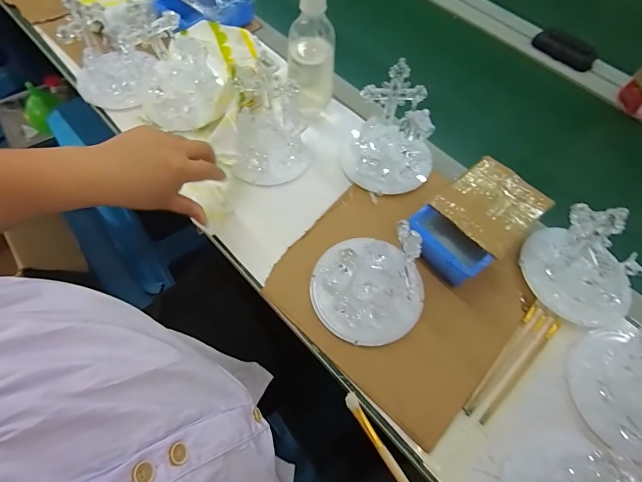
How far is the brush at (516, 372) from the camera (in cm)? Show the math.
Edge pixels: (557, 319), (479, 421)
Actual span across the view ≈ 14.1 cm
Apparent span = √((557 - 479)² + (421 - 319)²) = 128 px
Focal length ≈ 370 px
Distance from the camera = focal length × actual span / apparent span = 370 × 14.1 / 128 = 40.8 cm
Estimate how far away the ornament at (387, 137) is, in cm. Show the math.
Edge pixels: (400, 58), (391, 195)
Actual span across the view ≈ 18.2 cm
Apparent span = √((400 - 391)² + (195 - 58)²) = 137 px
Distance from the camera = focal length × actual span / apparent span = 370 × 18.2 / 137 = 49.2 cm
